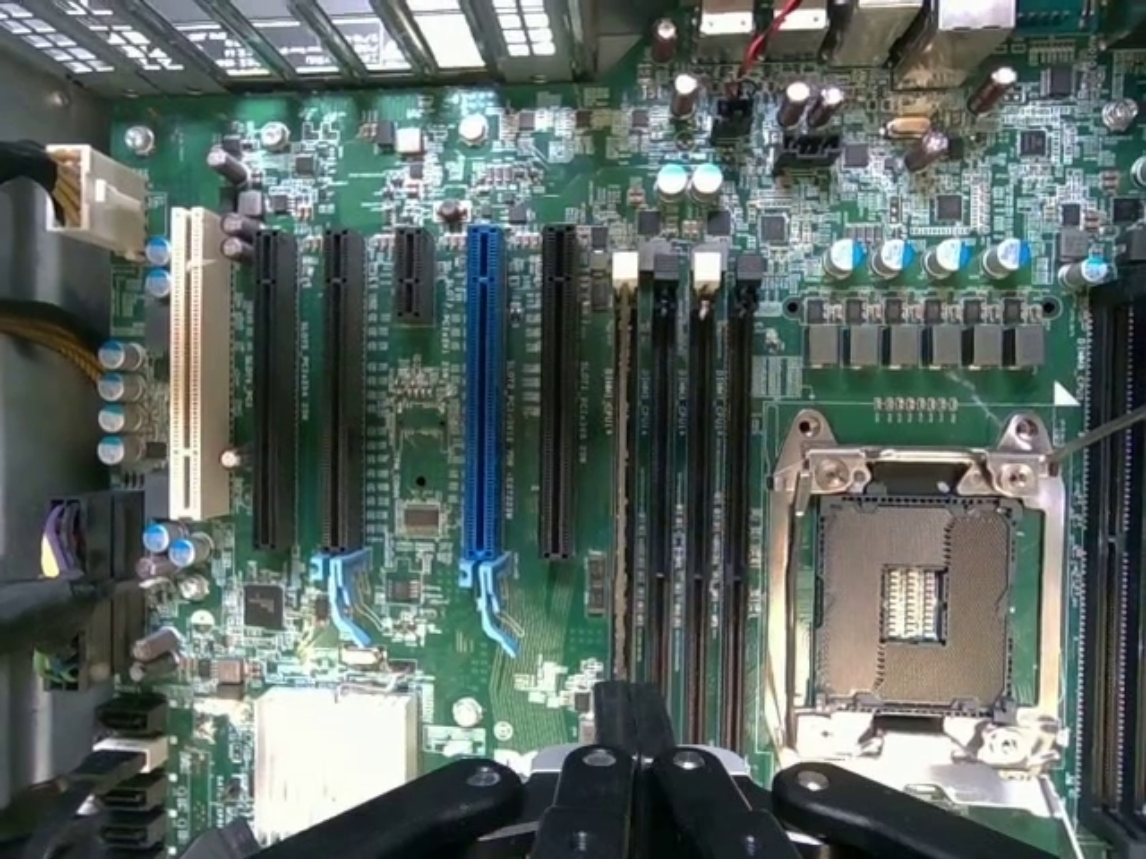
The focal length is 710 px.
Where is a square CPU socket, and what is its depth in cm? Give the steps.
Position in the image: (914, 573)
Endpoints: (911, 708), (919, 497)
Size in the image = sqrt((919 - 911)**2 + (708 - 497)**2) = 211 px
True size ~ 5.7 cm
Depth = focal length * true size / size in the image = 710 * 5.7 / 211 = 19.2 cm
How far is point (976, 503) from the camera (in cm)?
18.4
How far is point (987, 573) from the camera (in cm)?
18.6
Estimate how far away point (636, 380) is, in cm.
19.4
